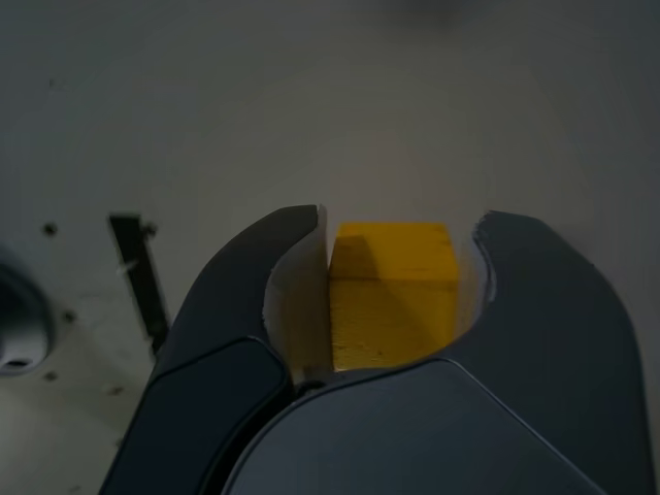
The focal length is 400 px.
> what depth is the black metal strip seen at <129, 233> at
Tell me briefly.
The black metal strip seen at <129, 233> has a depth from the camera of 23.8 cm.
